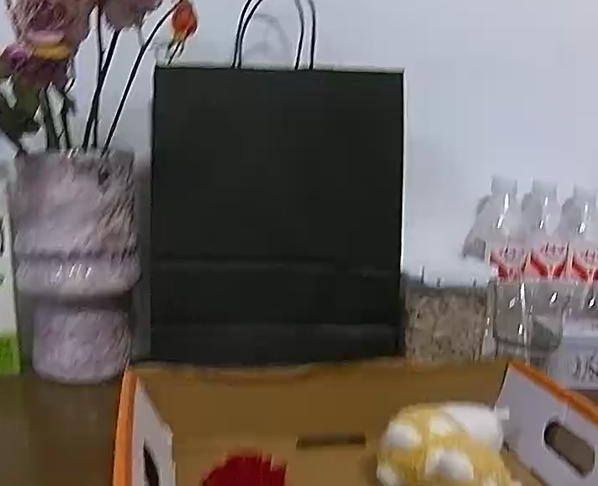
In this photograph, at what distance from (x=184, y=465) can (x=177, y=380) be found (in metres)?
0.07

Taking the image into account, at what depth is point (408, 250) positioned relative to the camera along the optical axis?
775 millimetres

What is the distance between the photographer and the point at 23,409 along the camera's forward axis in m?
0.54

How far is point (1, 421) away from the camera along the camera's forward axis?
51.2cm

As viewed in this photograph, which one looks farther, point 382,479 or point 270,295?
point 270,295

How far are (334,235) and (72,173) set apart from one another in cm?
26.8

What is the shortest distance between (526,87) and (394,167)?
0.28m

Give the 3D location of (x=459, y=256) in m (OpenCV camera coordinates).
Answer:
(0.202, 0.012, 0.773)

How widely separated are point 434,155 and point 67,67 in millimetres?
444

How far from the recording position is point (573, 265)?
0.75 meters

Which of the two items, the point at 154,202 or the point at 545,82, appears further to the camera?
the point at 545,82

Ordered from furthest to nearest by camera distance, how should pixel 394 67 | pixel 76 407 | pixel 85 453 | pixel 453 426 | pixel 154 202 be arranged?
1. pixel 394 67
2. pixel 154 202
3. pixel 76 407
4. pixel 85 453
5. pixel 453 426

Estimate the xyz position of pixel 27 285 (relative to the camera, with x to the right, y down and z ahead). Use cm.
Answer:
(-27.7, 3.9, 60.2)

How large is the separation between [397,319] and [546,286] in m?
0.22

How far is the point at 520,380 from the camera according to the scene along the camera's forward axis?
51.3 centimetres

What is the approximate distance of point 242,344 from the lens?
63.8cm

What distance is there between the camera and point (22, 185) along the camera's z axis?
59.6cm

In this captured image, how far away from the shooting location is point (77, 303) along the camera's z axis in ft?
2.02

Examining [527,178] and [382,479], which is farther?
[527,178]

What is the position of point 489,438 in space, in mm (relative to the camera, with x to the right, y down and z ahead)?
(151, 143, 451)

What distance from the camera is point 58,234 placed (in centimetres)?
59.1

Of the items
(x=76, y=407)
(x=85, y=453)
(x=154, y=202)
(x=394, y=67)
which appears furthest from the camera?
(x=394, y=67)

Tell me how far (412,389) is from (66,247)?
356 mm
